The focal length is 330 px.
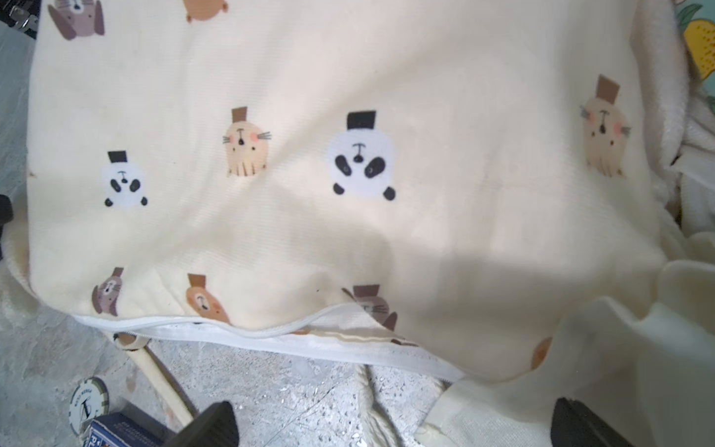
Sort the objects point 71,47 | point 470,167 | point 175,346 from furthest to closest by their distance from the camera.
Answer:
point 175,346, point 71,47, point 470,167

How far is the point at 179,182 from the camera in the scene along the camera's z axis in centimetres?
19.1

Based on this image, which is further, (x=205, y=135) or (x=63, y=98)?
(x=63, y=98)

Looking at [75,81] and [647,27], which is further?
[75,81]

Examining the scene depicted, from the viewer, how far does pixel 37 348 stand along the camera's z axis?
0.314m

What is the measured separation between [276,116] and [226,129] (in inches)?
1.24

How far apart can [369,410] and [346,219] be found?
110 millimetres

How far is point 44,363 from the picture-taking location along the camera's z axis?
1.009 ft

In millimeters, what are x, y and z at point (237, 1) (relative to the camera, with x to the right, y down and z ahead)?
(-57, -99, 167)

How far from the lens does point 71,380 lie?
291 mm

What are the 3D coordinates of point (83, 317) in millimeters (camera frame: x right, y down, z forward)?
(-170, 55, 218)

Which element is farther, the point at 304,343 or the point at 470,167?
the point at 304,343

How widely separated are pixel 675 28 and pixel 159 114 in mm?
256

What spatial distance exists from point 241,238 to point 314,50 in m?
0.086

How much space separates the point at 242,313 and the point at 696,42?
225 mm

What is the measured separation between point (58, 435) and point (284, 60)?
338 millimetres

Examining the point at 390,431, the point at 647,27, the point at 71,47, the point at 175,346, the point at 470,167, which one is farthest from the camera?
the point at 175,346

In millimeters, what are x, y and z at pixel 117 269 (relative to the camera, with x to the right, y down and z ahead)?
(-141, 26, 205)

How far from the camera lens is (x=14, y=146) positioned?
0.383 m

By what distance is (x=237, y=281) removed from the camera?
0.528 feet

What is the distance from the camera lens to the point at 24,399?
0.309 metres

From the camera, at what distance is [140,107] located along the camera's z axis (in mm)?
201

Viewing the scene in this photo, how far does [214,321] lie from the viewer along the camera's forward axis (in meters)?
0.175
